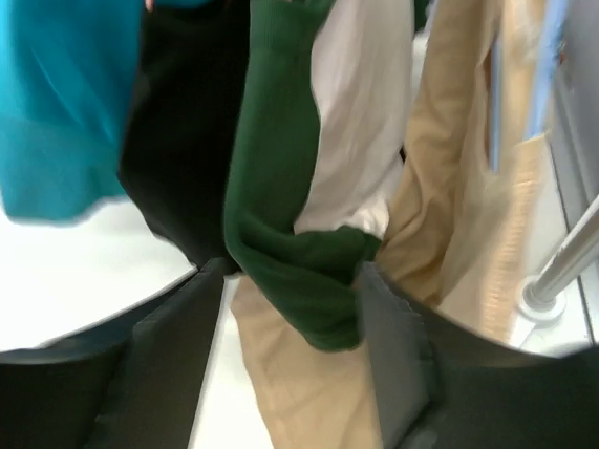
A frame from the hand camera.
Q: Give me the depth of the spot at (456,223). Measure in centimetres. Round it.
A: 43cm.
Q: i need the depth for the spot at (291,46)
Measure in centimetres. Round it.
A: 22cm.
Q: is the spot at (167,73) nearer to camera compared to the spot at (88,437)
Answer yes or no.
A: No.
